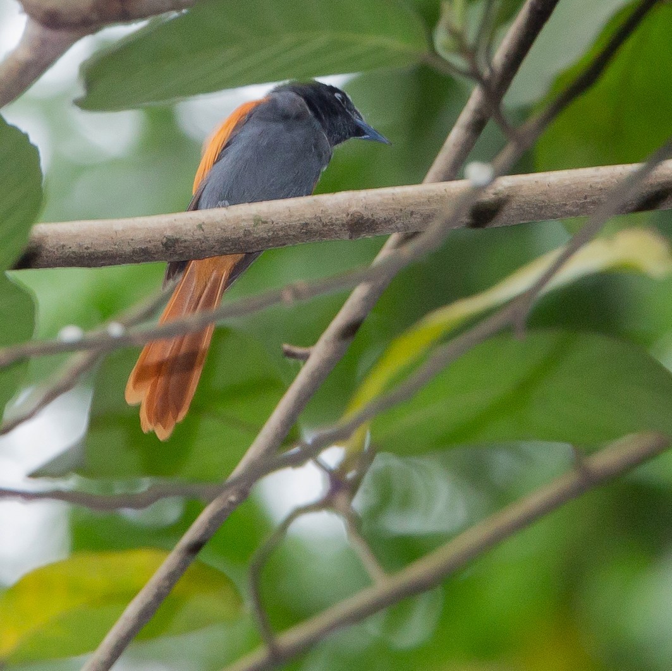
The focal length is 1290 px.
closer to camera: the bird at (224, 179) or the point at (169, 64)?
the point at (169, 64)
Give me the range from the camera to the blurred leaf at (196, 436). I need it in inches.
18.2 in
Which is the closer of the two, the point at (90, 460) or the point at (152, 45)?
the point at (152, 45)
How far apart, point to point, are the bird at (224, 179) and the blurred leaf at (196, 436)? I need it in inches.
5.9 in
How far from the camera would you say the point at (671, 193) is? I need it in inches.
15.5 in
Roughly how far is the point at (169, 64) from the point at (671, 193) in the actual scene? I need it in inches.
6.2 in
